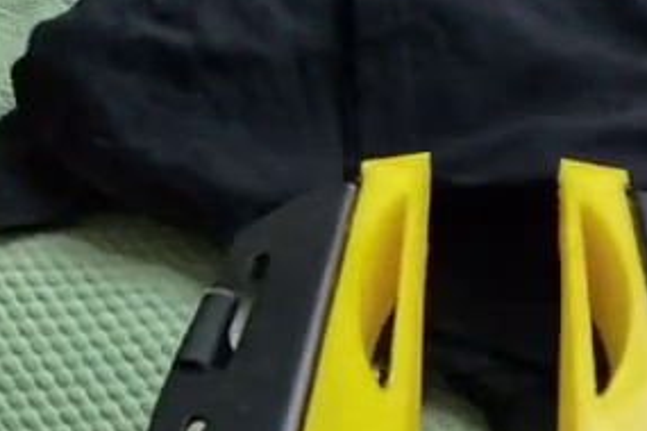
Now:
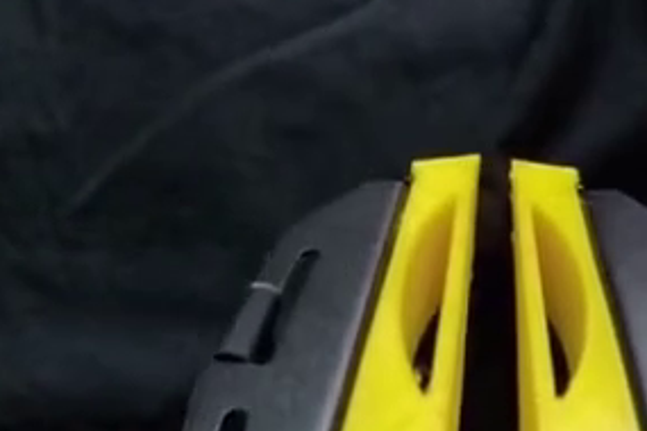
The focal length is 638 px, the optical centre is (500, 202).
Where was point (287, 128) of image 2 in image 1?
[521, 103]
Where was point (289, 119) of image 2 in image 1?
[524, 98]
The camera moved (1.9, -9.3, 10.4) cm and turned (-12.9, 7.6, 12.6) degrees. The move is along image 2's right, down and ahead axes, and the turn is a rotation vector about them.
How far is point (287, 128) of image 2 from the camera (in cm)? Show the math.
Match in image 1: (521, 103)
Lens distortion: too large to triangulate
Estimated depth ≈ 19.7 cm
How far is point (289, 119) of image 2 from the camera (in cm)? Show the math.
Match in image 1: (524, 98)
Lens distortion: too large to triangulate
Estimated depth ≈ 19.8 cm
